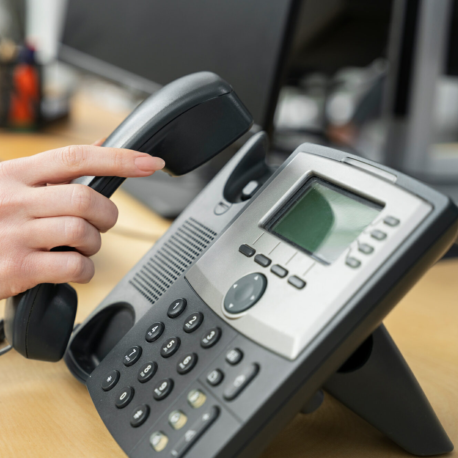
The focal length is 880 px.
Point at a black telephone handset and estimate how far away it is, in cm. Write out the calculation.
Location: (159, 135)
Edge pixels: (17, 349), (218, 76)
Size in pixels = √((218 - 17)² + (349 - 76)²) = 339 px
True size ≈ 21.3 cm
Depth = focal length · true size / size in pixels = 880 · 21.3 / 339 = 55.3 cm
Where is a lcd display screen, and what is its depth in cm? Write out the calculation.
Location: (324, 220)
Edge pixels: (266, 227), (381, 208)
Size in pixels = √((381 - 266)² + (227 - 208)²) = 117 px
True size ≈ 6.4 cm
Depth = focal length · true size / size in pixels = 880 · 6.4 / 117 = 48.1 cm
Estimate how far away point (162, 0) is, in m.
0.894
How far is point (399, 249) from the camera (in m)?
0.445
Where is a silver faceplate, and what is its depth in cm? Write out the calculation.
Location: (322, 280)
Edge pixels: (219, 314), (399, 187)
Size in pixels = √((399 - 219)² + (314 - 187)²) = 220 px
True size ≈ 11.8 cm
Depth = focal length · true size / size in pixels = 880 · 11.8 / 220 = 47.2 cm
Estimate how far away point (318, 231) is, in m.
0.486
